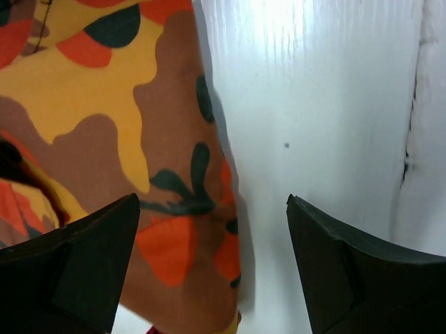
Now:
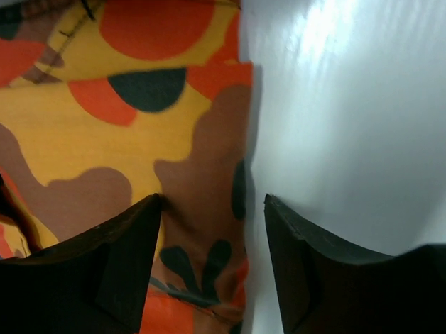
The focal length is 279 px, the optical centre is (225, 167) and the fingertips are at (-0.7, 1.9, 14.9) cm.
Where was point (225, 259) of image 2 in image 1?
[206, 160]
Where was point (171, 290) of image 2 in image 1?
[172, 208]
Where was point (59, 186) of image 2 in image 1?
[61, 141]
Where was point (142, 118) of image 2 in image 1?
[116, 54]
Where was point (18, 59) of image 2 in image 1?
[14, 40]
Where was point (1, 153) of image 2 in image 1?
[14, 125]
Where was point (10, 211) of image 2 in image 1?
[31, 181]
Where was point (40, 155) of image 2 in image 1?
[44, 117]
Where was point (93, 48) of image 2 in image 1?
[68, 9]
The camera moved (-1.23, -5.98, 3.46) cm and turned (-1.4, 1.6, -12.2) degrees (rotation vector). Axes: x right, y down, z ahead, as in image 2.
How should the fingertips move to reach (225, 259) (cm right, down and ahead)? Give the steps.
In image 1: (206, 160)
Lens distortion: small
With the camera's turn undone = (206, 160) rotated by (1.4, -1.6, 12.2) degrees = (201, 149)
Disparity in y = 149 - 259 = -110 px
Pixels from centre = 149 - 167 = -18 px
Depth = (focal length × move down - pixels from centre × move ahead) / disparity = (279 × (-5.98) - (-18) × 3.46) / (-110) = (-1668.42 - (-62.28)) / (-110) = -1606.14 / (-110) = 14.6 cm
Right of the camera = (x - centre x) × depth / focal length = (225 - 225) × 14.6 / 279 = 0.0 cm
Down from the camera = (y - centre y) × depth / focal length = (259 - 167) × 14.6 / 279 = 4.8 cm
Offset = (right, down, depth) - fingertips = (0.0, 4.8, 14.6) - (-0.7, 1.9, 14.9) = (0.7, 2.9, -0.3) cm
Between the fingers? maybe
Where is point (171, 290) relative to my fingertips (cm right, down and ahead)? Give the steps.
In image 1: (172, 208)
Lens distortion: small
With the camera's turn undone = (172, 208) rotated by (1.4, -1.6, 12.2) degrees = (157, 188)
Disparity in y = 188 - 290 = -102 px
Pixels from centre = 188 - 167 = 21 px
Depth = (focal length × move down - pixels from centre × move ahead) / disparity = (279 × (-5.98) - 21 × 3.46) / (-102) = (-1668.42 - 72.66) / (-102) = -1741.08 / (-102) = 17.1 cm
Right of the camera = (x - centre x) × depth / focal length = (171 - 225) × 17.1 / 279 = -3.3 cm
Down from the camera = (y - centre y) × depth / focal length = (290 - 167) × 17.1 / 279 = 7.5 cm
Offset = (right, down, depth) - fingertips = (-3.3, 7.5, 17.1) - (-0.7, 1.9, 14.9) = (-2.6, 5.6, 2.2) cm
Between the fingers? no
